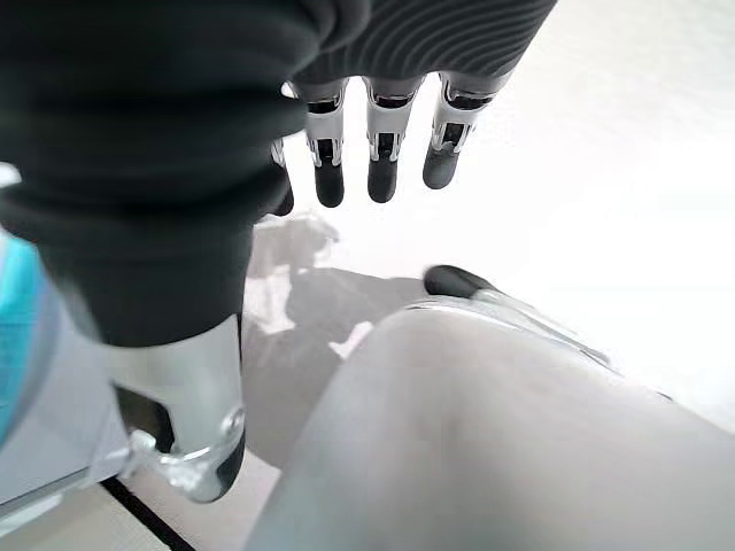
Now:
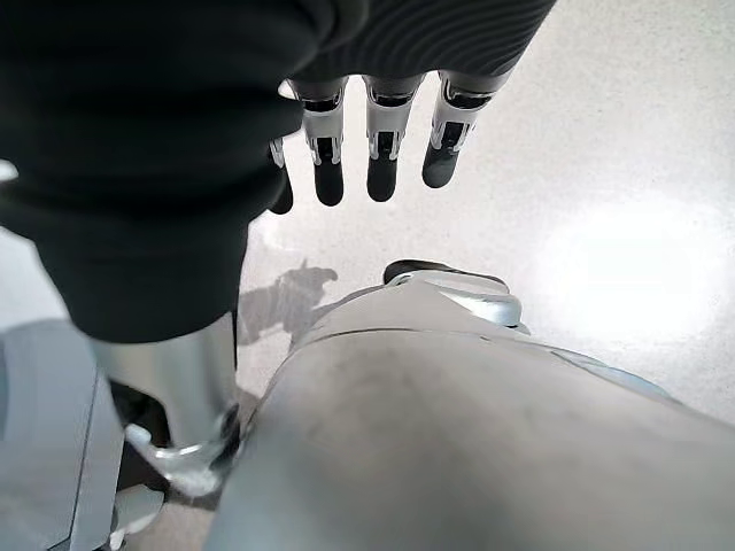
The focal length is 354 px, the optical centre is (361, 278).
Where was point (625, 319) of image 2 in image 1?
[654, 370]
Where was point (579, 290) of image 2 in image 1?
[616, 333]
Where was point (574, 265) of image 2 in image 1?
[618, 307]
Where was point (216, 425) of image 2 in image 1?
on the gripper
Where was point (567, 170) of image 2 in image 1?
[637, 209]
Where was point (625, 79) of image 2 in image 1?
[723, 126]
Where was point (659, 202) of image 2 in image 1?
[723, 263]
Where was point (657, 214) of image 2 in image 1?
[717, 274]
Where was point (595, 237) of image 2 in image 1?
[647, 283]
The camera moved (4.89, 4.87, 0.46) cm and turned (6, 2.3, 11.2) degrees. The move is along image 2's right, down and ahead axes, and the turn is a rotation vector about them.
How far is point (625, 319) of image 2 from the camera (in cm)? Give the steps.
In image 1: (654, 370)
Lens distortion: small
With the camera's turn undone = (654, 370) rotated by (-6, -2.3, -11.2) degrees = (653, 349)
Parallax in y = 349 − 319 = 30 px
Pixels from centre = 349 − 278 = 71 px
Depth = (focal length × move down − pixels from centre × move ahead) ÷ parallax = (354 × 4.87 − 71 × 0.46) ÷ 30 = (1723.98 − 32.66) ÷ 30 = 1691.32 ÷ 30 = 56.4 cm
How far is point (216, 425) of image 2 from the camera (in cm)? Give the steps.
In image 1: it moves with the camera, so can't triangulate
Depth ≈ 7.6 cm
